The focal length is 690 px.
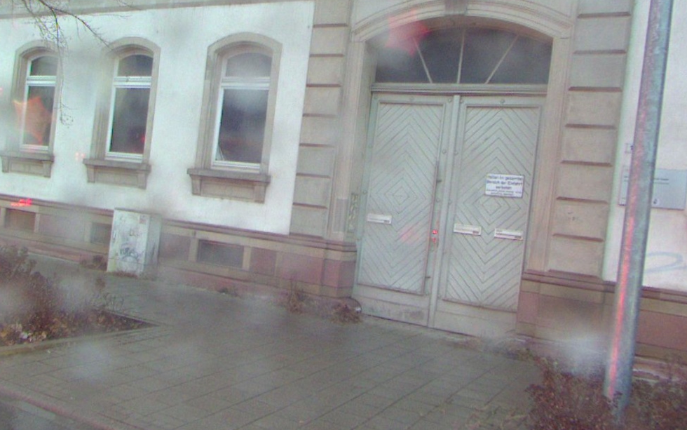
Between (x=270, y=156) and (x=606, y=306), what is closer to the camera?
(x=606, y=306)

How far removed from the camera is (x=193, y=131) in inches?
440

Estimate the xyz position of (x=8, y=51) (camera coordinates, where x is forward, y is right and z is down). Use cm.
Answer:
(1322, -673, -316)

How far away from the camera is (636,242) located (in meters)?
8.40

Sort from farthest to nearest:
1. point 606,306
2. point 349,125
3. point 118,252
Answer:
point 118,252
point 349,125
point 606,306

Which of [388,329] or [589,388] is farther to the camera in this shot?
[388,329]

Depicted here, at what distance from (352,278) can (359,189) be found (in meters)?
1.26

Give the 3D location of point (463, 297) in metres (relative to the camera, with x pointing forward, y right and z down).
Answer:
(9.62, 1.59, 1.07)

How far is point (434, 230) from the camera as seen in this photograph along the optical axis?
9787mm

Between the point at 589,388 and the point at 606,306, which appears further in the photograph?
the point at 606,306

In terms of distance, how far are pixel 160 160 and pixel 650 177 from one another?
7.25 meters

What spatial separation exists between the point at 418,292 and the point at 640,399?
4696 mm

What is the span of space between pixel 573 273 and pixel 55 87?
32.1 ft

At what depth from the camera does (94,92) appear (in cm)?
1217

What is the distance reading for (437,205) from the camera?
9.86 metres

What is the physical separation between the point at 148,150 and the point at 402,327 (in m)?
5.22

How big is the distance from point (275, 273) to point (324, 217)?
1.12 metres

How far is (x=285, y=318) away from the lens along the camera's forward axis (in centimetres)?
958

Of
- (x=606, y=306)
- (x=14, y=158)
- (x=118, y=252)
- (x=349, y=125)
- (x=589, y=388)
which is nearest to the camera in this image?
(x=589, y=388)

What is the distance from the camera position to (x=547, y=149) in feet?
29.1

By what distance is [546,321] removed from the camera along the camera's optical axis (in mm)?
8635

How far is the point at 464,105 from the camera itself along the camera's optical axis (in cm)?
974

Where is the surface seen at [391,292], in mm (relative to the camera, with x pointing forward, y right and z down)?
(10085, 653, 1078)
